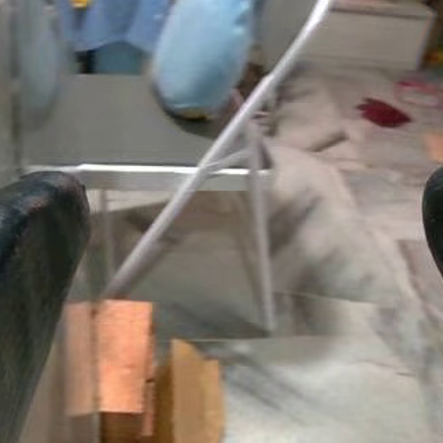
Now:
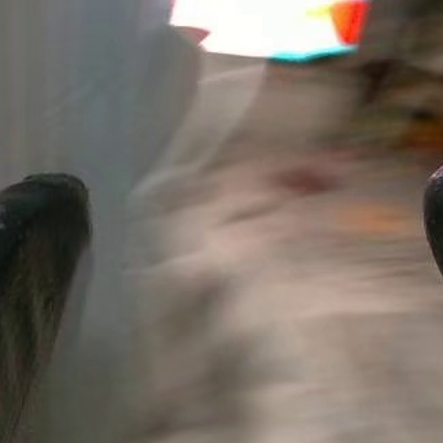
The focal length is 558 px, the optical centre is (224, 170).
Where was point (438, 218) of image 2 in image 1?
on the gripper
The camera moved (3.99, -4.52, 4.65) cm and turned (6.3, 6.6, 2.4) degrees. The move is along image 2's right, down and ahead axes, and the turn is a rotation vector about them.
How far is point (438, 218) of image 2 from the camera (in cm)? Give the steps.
Match in image 1: it moves with the camera, so can't triangulate
Depth ≈ 9.9 cm
